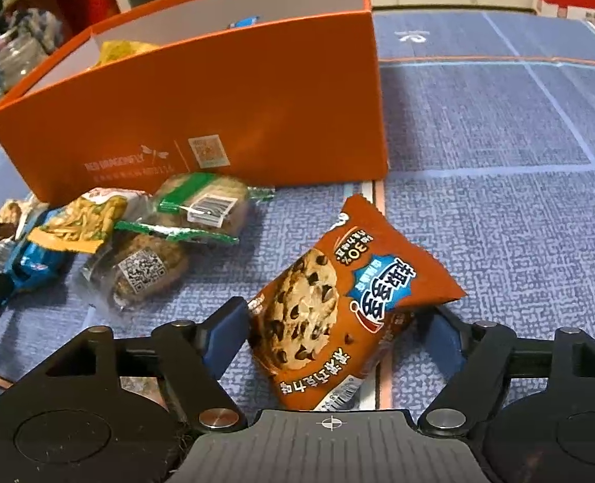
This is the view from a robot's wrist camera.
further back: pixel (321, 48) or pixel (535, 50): pixel (535, 50)
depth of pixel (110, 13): 146.0 cm
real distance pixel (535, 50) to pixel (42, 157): 45.3 cm
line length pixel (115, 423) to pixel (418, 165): 21.4 cm
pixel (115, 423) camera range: 5.5 cm
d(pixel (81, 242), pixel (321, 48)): 15.8 cm
